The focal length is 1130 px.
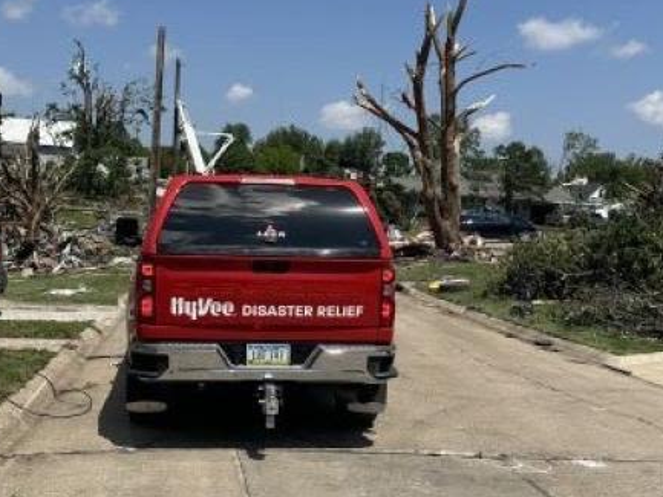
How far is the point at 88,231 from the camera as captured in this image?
35448 millimetres

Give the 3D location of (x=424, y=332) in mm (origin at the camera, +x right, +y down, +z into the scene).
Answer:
(1498, 1353, 18171)

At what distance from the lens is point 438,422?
9.86 meters

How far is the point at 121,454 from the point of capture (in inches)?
322

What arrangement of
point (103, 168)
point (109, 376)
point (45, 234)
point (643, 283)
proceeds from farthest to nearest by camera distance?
1. point (103, 168)
2. point (45, 234)
3. point (643, 283)
4. point (109, 376)

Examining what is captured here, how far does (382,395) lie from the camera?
28.9ft

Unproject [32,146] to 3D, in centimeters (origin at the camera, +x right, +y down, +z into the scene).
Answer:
(-817, -281, 3051)

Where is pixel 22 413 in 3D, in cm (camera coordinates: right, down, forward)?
(-258, 138, 930)

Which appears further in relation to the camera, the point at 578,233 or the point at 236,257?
the point at 578,233

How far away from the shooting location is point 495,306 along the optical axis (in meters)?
21.3

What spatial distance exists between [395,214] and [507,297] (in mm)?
29133

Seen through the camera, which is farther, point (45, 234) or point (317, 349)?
point (45, 234)

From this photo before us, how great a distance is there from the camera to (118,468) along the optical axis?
7.74 meters

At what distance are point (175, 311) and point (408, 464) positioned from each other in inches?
79.5

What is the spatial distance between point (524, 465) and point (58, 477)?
332cm

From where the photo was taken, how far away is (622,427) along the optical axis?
10.1m

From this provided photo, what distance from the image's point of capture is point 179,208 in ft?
28.0

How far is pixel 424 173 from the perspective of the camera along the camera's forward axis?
121 ft

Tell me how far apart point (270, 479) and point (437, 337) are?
10.2 m

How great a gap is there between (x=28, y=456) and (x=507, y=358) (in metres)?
8.36

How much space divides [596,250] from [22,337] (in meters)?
11.1

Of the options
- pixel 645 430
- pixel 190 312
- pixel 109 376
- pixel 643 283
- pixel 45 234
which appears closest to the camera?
pixel 190 312

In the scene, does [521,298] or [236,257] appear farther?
[521,298]
